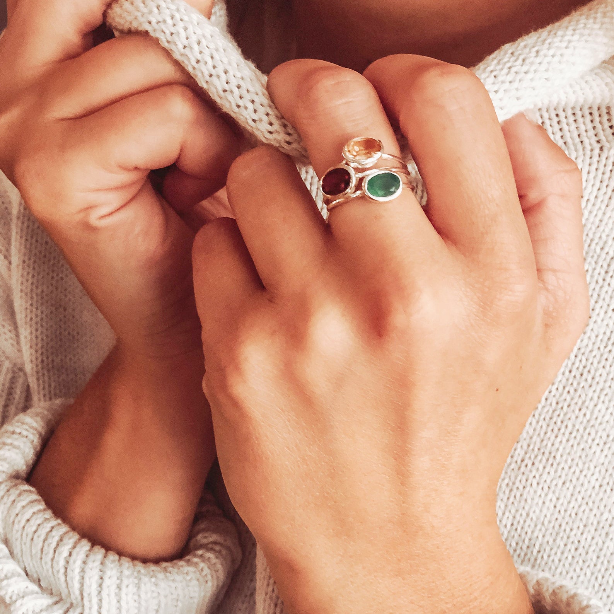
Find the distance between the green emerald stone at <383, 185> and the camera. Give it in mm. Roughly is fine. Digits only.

170

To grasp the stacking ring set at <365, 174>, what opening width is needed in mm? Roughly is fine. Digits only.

19

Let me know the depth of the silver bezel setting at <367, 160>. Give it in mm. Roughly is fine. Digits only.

167

